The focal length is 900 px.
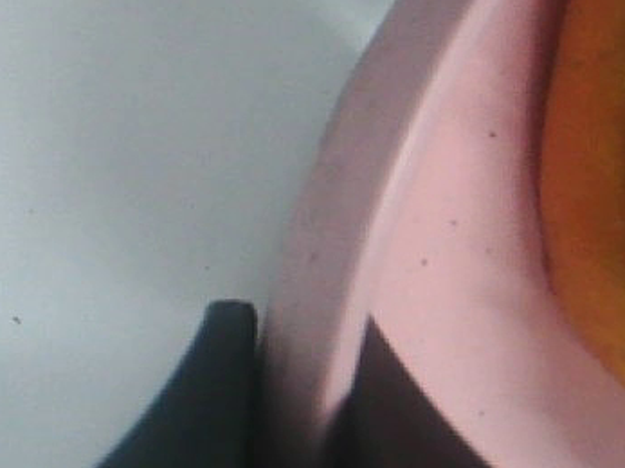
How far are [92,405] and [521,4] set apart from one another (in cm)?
17.0

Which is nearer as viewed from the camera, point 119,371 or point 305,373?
point 305,373

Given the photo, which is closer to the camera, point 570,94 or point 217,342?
point 217,342

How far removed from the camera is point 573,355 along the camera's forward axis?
0.541 feet

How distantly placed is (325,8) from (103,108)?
88 millimetres

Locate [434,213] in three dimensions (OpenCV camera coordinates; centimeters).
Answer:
(1.9, -0.3, 14.2)

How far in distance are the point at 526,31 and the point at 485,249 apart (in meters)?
0.036

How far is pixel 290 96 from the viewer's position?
288mm

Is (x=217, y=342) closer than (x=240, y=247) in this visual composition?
Yes

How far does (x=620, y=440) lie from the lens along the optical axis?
17.4cm

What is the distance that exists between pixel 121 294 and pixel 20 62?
72mm

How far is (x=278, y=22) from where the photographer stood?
278mm

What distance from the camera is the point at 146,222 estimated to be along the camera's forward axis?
25.9 cm

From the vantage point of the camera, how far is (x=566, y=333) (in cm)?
16.3

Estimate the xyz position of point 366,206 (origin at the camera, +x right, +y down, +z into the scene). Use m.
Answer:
(0.006, -0.003, 0.097)

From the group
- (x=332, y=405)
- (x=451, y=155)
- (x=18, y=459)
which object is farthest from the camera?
(x=18, y=459)

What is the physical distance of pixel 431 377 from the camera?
147mm

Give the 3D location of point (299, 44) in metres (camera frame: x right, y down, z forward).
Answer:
(-0.004, -0.061, 0.285)

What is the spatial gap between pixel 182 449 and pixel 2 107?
162 millimetres

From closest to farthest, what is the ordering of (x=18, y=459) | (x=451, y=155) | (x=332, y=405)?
1. (x=332, y=405)
2. (x=451, y=155)
3. (x=18, y=459)

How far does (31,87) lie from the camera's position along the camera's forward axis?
0.740 ft

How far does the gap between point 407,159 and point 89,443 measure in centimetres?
18.8

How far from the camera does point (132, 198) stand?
9.99 inches
